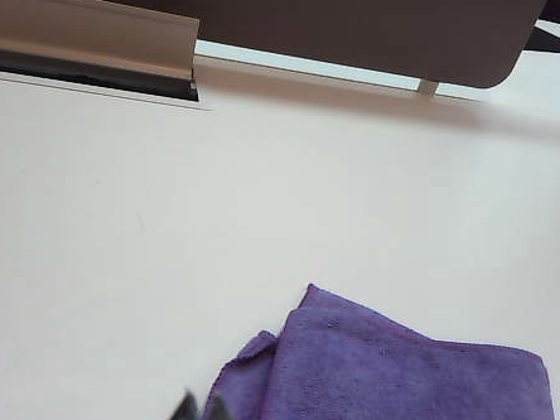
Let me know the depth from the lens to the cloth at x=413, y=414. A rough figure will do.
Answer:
28 centimetres
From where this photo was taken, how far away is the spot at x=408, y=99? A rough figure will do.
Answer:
72 centimetres
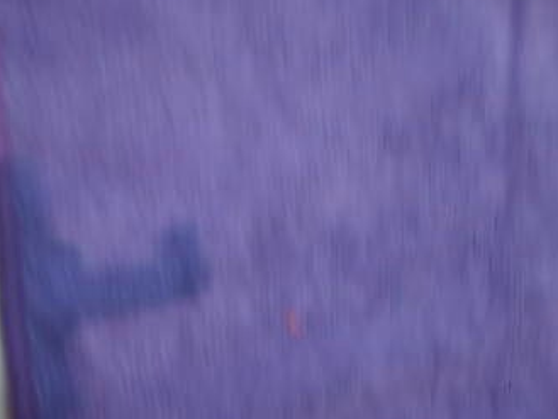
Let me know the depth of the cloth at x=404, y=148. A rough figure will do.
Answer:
21 centimetres
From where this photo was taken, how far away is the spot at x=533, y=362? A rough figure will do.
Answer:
25 centimetres
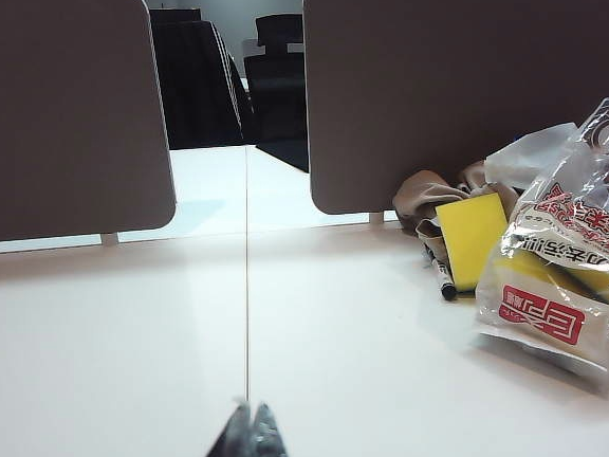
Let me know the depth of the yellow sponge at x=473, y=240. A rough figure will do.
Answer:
53 centimetres
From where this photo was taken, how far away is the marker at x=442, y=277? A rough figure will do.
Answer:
54 centimetres
